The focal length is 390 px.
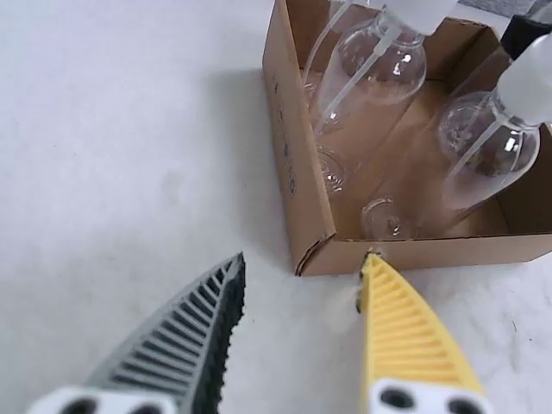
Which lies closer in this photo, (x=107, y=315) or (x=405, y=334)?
(x=405, y=334)

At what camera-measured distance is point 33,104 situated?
232 millimetres

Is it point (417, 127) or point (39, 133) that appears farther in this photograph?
point (417, 127)

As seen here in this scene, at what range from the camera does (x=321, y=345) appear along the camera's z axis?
18.9cm

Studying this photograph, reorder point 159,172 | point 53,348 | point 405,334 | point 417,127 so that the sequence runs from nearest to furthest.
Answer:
point 405,334 < point 53,348 < point 159,172 < point 417,127

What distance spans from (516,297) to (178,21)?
0.953 ft

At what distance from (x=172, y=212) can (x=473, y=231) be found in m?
0.191

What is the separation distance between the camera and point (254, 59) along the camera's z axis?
0.283 metres

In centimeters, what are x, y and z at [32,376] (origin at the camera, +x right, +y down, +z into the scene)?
(-10.3, 7.1, 16.4)

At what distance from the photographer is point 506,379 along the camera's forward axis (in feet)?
0.649

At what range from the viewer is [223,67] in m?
0.273

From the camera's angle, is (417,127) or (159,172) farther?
(417,127)

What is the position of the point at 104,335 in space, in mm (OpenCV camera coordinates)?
(-77, 57, 176)

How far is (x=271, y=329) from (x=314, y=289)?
0.031 m

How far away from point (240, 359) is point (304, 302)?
0.042 meters

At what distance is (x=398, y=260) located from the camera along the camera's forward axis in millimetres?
208

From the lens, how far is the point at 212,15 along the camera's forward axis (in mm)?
300

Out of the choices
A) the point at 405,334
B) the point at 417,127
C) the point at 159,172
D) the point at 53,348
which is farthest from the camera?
the point at 417,127

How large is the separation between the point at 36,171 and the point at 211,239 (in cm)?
10.2

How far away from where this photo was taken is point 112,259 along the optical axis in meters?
0.194

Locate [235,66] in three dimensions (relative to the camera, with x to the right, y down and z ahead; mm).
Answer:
(-29, -100, 276)

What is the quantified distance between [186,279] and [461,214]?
0.468ft

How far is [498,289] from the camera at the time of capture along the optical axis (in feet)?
0.735
